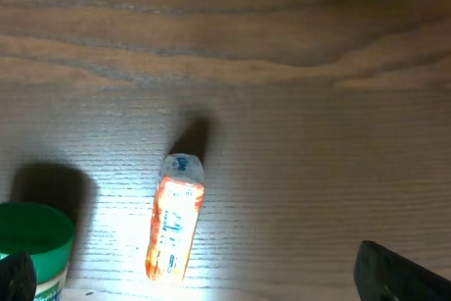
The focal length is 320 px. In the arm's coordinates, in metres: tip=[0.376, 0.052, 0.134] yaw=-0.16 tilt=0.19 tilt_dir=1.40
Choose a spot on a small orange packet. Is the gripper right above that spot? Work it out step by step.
Small orange packet: pixel (178, 199)
Going straight down, the gripper lands at: (188, 178)
Offset right in the picture ≈ -0.006 m
Offset up in the picture ≈ -0.012 m
Picture right, in the arm's axes = (cos(yaw), sin(yaw)) = (cos(-0.16), sin(-0.16)) = (0.987, -0.159)
Picture up, in the arm's axes = (-sin(yaw), cos(yaw)) = (0.159, 0.987)
Move = offset right × picture right + offset up × picture up = -0.006 × (0.987, -0.159) + (-0.012) × (0.159, 0.987) = (-0.008, -0.011) m
Target = tip + move = (0.376, 0.052) + (-0.008, -0.011) = (0.368, 0.041) m
Length of the move = √((-0.008)² + (-0.011)²) = 0.014 m
Lined up (within 0.02 m)? 0.014 < 0.02, so yes
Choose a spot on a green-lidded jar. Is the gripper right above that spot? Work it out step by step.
Green-lidded jar: pixel (11, 227)
Going straight down, the gripper lands at: (188, 178)
Offset right in the picture ≈ -0.116 m
Offset up in the picture ≈ -0.039 m
Picture right, in the arm's axes = (cos(yaw), sin(yaw)) = (cos(-0.16), sin(-0.16)) = (0.987, -0.159)
Picture up, in the arm's axes = (-sin(yaw), cos(yaw)) = (0.159, 0.987)
Move = offset right × picture right + offset up × picture up = -0.116 × (0.987, -0.159) + (-0.039) × (0.159, 0.987) = (-0.121, -0.020) m
Target = tip + move = (0.376, 0.052) + (-0.121, -0.020) = (0.255, 0.032) m
Length of the move = √((-0.121)² + (-0.020)²) = 0.123 m
Lined up (within 0.02 m)? 0.123 ≥ 0.02, so no
